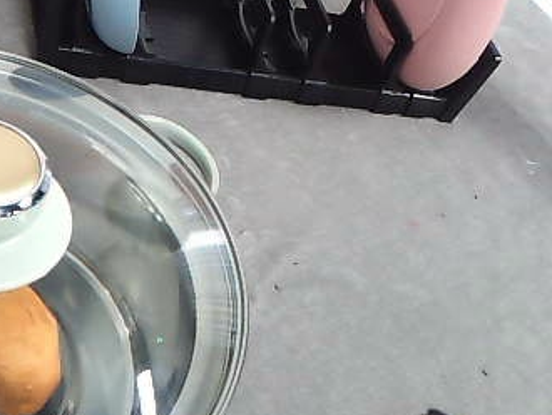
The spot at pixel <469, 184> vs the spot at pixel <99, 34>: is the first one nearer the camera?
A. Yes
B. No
B. No
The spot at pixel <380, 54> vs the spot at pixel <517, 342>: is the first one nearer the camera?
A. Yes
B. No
B. No
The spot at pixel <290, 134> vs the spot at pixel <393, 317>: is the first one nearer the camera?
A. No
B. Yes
A. No
